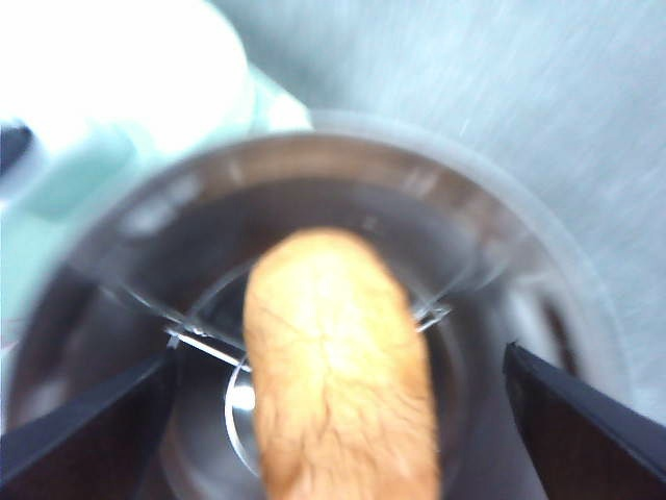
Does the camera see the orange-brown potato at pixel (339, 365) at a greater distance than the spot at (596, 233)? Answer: No.
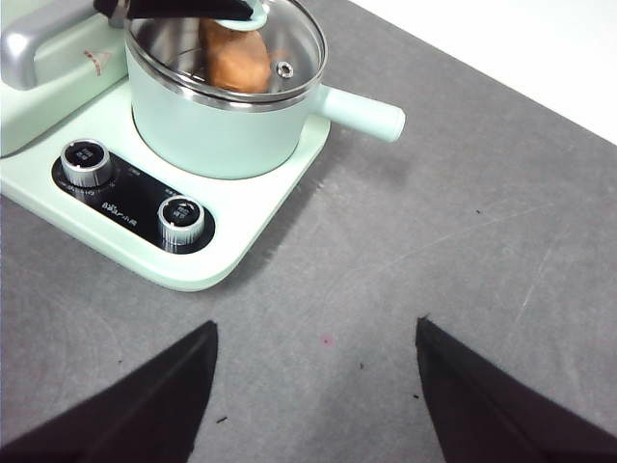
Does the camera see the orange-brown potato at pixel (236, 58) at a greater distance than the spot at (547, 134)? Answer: No.
